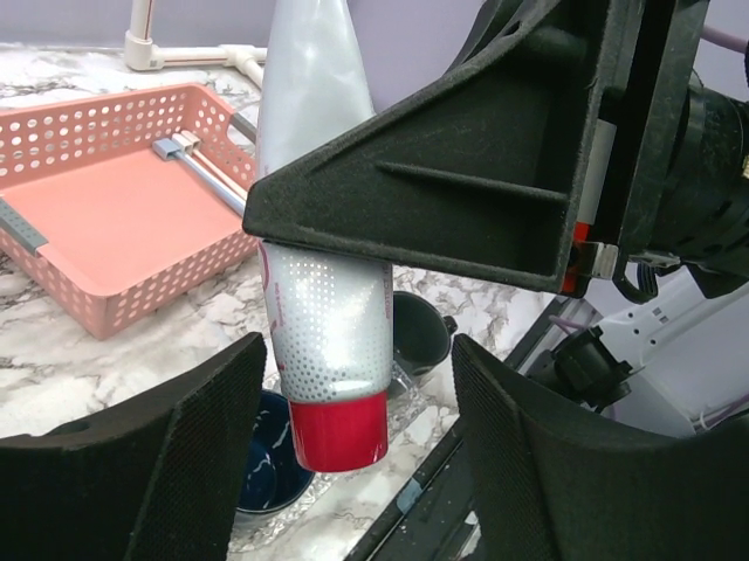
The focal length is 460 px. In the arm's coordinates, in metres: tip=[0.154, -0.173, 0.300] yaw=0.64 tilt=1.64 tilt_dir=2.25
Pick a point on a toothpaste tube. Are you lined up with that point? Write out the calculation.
Toothpaste tube: pixel (329, 303)
Going straight down, the gripper lands at: (357, 344)
Gap right in the picture ≈ -0.019 m
Gap up in the picture ≈ -0.009 m (measured in the arm's xy plane; from this camera angle, the point appears above the landing spot)
Picture right, in the arm's axes = (cos(yaw), sin(yaw)) = (cos(0.64), sin(0.64)) = (0.802, 0.597)
Picture up, in the arm's axes = (-sin(yaw), cos(yaw)) = (-0.597, 0.802)
Move = gap right × picture right + gap up × picture up = -0.019 × (0.802, 0.597) + (-0.009) × (-0.597, 0.802) = (-0.010, -0.019) m
Goal = tip + move = (0.154, -0.173) + (-0.010, -0.019) = (0.144, -0.192) m
Length of the move = √((-0.010)² + (-0.019)²) = 0.021 m
Lined up (within 0.02 m)? 0.021 ≥ 0.02, so no
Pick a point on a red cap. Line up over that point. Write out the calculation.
Red cap: pixel (339, 437)
Going straight down, the gripper lands at: (357, 344)
Gap right in the picture ≈ -0.005 m
Gap up in the picture ≈ -0.034 m
Picture right, in the arm's axes = (cos(yaw), sin(yaw)) = (cos(0.64), sin(0.64)) = (0.802, 0.597)
Picture up, in the arm's axes = (-sin(yaw), cos(yaw)) = (-0.597, 0.802)
Move = gap right × picture right + gap up × picture up = -0.005 × (0.802, 0.597) + (-0.034) × (-0.597, 0.802) = (0.016, -0.030) m
Goal = tip + move = (0.154, -0.173) + (0.016, -0.030) = (0.170, -0.203) m
Length of the move = √(0.016² + (-0.030)²) = 0.034 m
Lined up before the move (within 0.02 m)? 0.034 ≥ 0.02, so no
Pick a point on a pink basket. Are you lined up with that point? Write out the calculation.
Pink basket: pixel (110, 224)
Going straight down, the gripper lands at: (357, 344)
Gap right in the picture ≈ -0.167 m
Gap up in the picture ≈ 0.289 m
Picture right, in the arm's axes = (cos(yaw), sin(yaw)) = (cos(0.64), sin(0.64)) = (0.802, 0.597)
Picture up, in the arm's axes = (-sin(yaw), cos(yaw)) = (-0.597, 0.802)
Move = gap right × picture right + gap up × picture up = -0.167 × (0.802, 0.597) + 0.289 × (-0.597, 0.802) = (-0.306, 0.132) m
Goal = tip + move = (0.154, -0.173) + (-0.306, 0.132) = (-0.152, -0.041) m
Length of the move = √((-0.306)² + 0.132²) = 0.333 m
Lined up (within 0.02 m)? 0.333 ≥ 0.02, so no
